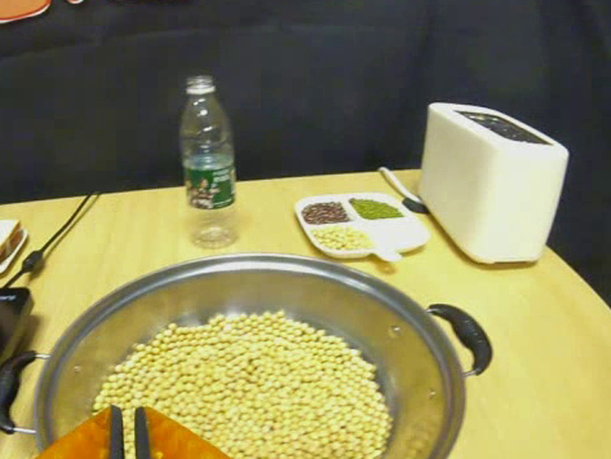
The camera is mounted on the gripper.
I'd like to know the distance between pixel (402,266) and the plate seen at (12,256). Answer: roughly 18.7 inches
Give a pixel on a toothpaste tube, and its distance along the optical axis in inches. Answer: I don't see a toothpaste tube.
Quick one: pixel (71,308) or pixel (380,113), which is farther out from the camera? Answer: pixel (380,113)
Locate a white divided dish and estimate the distance from the camera (inches). Answer: (361,223), 20.9 inches
From where the camera sits, does pixel (34,379) lie nearer than pixel (168,75)? Answer: yes
Do you have the wide steel two-handled pot in sight? Answer: yes
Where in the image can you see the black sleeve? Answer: The camera can't see the black sleeve from here.
